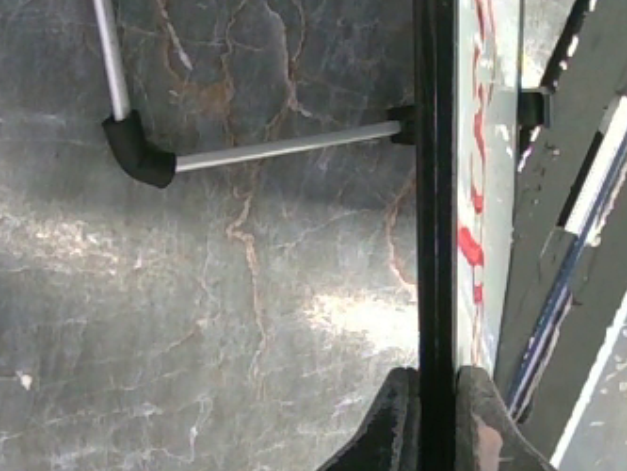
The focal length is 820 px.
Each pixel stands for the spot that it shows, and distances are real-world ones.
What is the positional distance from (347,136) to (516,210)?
0.340 ft

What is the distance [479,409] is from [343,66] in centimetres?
19.4

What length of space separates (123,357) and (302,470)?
9.9cm

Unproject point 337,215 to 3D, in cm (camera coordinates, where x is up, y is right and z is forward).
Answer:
(0.7, 1.0, 30.8)

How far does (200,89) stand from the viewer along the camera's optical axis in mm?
266

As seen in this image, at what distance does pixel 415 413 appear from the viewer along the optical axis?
116 mm

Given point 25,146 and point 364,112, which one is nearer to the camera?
point 25,146

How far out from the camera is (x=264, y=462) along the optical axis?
0.327 metres

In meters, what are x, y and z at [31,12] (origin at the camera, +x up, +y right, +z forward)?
(0.059, -0.074, 0.236)

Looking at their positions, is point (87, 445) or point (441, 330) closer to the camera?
point (441, 330)

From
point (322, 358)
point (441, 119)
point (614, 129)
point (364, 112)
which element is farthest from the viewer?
point (614, 129)

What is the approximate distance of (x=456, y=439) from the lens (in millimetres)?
103

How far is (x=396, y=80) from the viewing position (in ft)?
0.991

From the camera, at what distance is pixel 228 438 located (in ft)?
1.030

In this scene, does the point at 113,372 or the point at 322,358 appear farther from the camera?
the point at 322,358

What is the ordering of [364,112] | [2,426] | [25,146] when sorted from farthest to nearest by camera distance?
1. [364,112]
2. [2,426]
3. [25,146]

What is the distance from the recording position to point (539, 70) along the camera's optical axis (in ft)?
1.118

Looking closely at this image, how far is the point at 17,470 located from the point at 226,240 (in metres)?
0.099

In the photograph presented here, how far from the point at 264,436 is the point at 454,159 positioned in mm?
235

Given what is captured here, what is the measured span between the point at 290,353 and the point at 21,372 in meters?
0.095

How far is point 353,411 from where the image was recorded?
0.343 metres

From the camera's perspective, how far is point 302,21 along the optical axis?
0.277 metres

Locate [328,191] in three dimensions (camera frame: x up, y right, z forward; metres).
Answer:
(0.016, 0.007, 0.303)
